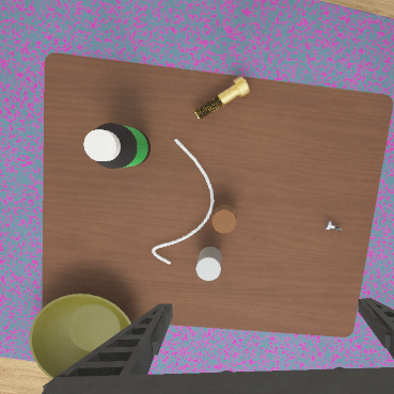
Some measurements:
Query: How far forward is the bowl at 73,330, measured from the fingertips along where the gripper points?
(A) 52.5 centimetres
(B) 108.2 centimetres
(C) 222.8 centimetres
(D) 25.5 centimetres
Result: (D) 25.5 centimetres
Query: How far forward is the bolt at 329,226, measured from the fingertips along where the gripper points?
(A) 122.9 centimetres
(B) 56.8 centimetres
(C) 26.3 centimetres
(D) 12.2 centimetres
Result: (C) 26.3 centimetres
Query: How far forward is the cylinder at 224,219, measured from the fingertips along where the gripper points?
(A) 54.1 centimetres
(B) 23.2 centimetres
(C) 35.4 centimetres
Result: (B) 23.2 centimetres
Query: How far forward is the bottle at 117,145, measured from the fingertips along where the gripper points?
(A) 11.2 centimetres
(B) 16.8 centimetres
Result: (B) 16.8 centimetres
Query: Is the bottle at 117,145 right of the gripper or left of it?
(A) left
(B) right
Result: (A) left
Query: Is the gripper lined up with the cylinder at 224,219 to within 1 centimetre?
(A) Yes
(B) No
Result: (B) No
